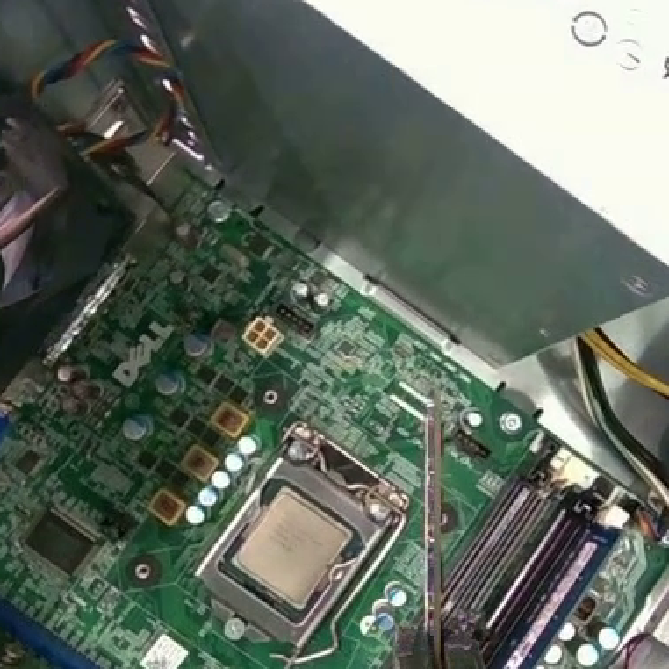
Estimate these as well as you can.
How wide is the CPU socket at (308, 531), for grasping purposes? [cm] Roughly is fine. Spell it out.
five centimetres
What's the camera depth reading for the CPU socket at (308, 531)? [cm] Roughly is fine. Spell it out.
twenty-four centimetres
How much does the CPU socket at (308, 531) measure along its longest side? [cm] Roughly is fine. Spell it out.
seven centimetres
